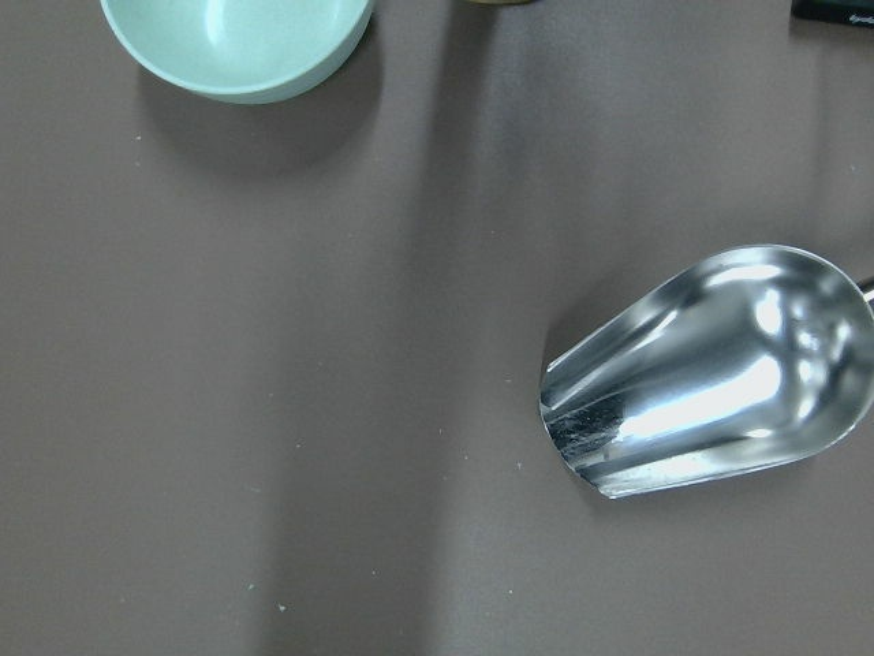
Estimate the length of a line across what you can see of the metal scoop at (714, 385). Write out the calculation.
Real span ≈ 9.9 cm
Edge pixels: (690, 267), (734, 476)
Apparent span = sqrt((734 - 690)^2 + (476 - 267)^2) = 214 px
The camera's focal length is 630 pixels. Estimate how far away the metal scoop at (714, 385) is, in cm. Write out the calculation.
Distance = focal length * real span / apparent span = 630 * 9.9 / 214 = 29.1 cm
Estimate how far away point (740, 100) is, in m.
0.320
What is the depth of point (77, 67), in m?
0.349
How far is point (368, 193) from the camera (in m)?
0.333
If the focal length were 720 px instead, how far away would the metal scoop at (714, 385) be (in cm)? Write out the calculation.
Distance = focal length * real span / apparent span = 720 * 9.9 / 214 = 33.3 cm
